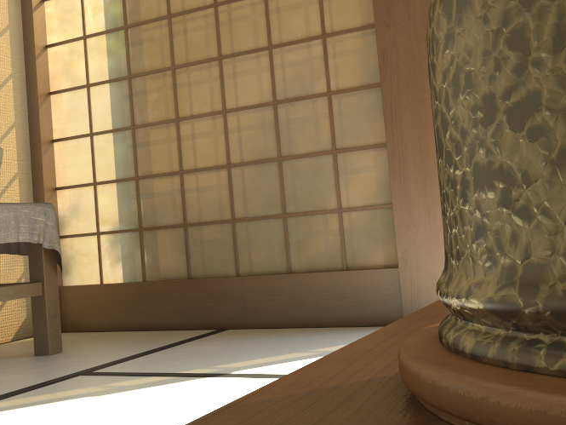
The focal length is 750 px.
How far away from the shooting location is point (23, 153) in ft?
12.3

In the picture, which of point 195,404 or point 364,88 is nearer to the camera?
point 195,404

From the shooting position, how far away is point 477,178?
0.66 ft

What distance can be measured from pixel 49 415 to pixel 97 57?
91.2 inches

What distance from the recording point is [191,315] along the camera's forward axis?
11.3 feet

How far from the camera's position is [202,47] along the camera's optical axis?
11.4 ft

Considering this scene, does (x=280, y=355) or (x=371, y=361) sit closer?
(x=371, y=361)

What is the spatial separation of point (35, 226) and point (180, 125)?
949 millimetres

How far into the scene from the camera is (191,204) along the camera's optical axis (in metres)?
3.51

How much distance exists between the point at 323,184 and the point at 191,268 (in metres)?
0.76

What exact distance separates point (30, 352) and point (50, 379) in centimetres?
75

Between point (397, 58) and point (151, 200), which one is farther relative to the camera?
point (151, 200)

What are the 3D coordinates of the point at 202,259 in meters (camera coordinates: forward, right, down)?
(3.49, -0.37, 0.22)

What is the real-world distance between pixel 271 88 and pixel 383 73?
546 millimetres

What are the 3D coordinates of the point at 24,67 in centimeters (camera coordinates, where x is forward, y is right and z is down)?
(380, -133, -75)

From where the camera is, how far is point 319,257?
3.25 meters

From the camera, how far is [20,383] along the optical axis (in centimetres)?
230

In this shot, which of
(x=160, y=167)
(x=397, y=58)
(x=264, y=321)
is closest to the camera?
(x=397, y=58)

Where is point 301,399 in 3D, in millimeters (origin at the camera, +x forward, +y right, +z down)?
(234, 6, 57)

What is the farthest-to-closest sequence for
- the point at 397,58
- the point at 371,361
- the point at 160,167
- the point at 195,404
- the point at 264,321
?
1. the point at 160,167
2. the point at 264,321
3. the point at 397,58
4. the point at 195,404
5. the point at 371,361

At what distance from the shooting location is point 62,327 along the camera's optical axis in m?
3.76

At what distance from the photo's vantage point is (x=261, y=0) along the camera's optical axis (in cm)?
335

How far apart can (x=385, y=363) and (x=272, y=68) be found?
312 cm
